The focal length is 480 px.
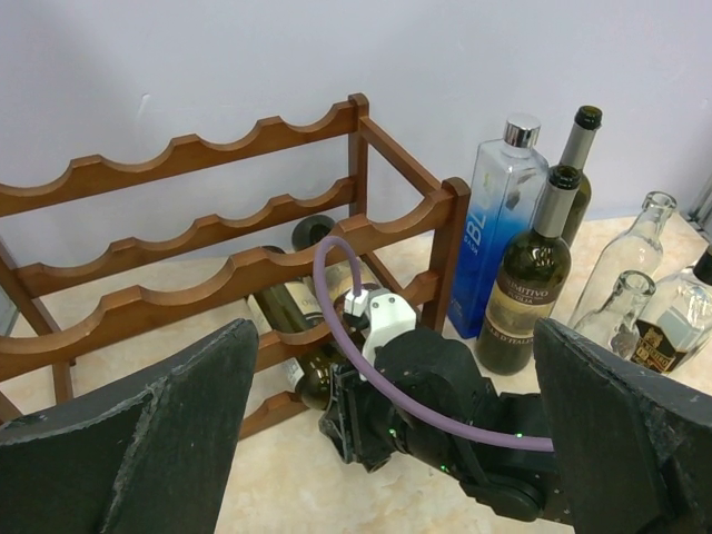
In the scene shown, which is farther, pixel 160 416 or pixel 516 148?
pixel 516 148

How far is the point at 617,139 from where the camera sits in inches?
30.17

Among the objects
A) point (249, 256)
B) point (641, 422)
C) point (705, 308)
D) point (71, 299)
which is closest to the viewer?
point (641, 422)

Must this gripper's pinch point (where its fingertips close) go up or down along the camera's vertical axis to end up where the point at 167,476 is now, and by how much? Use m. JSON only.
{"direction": "down", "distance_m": 0.021}

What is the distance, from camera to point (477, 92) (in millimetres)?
677

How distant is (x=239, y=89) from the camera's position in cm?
62.8

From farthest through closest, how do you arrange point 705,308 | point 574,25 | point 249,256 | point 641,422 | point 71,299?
1. point 71,299
2. point 574,25
3. point 705,308
4. point 249,256
5. point 641,422

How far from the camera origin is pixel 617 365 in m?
0.100

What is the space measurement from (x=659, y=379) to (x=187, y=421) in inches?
3.86

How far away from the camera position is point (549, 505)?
1.005ft

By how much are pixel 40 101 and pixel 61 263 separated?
0.841ft

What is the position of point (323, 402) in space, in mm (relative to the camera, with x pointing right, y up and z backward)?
(-34, -145, -520)

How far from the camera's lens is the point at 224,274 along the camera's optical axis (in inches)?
15.47

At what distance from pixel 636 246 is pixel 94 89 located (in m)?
0.656

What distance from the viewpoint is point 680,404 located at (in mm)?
78

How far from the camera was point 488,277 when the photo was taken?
0.572m

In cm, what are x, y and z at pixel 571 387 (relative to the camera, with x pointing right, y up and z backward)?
(5.3, -3.0, -11.5)

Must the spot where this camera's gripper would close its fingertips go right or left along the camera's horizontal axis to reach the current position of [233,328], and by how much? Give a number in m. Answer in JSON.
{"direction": "left", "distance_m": 0.046}

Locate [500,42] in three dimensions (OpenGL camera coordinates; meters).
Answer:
(0.194, 0.301, -0.629)

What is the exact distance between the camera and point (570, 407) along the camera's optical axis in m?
0.115

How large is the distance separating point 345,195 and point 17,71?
406 millimetres

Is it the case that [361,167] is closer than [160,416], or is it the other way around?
[160,416]

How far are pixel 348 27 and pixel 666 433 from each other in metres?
0.614

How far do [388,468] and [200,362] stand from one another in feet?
1.545

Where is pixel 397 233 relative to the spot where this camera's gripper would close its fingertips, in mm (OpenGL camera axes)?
(28, 51, -305)

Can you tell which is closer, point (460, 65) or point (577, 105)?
point (460, 65)

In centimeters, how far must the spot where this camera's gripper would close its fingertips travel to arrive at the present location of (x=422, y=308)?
45.9
